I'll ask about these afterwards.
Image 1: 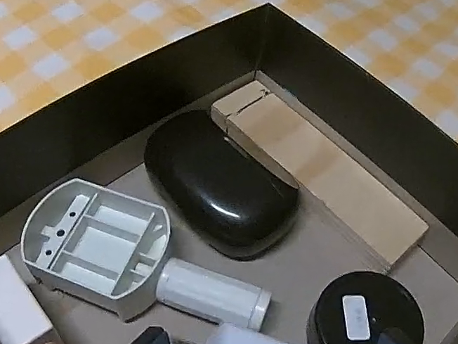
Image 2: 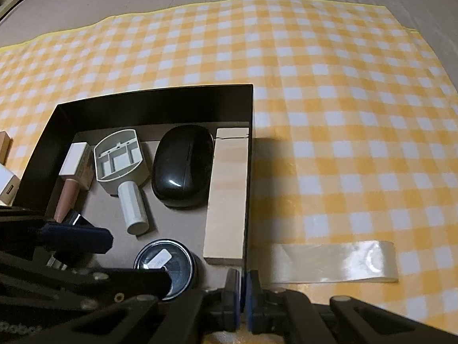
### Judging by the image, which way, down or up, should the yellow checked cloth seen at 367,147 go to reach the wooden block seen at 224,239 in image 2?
Down

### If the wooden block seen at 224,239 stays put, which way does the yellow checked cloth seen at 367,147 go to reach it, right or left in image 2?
Left

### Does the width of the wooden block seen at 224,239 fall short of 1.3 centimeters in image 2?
No

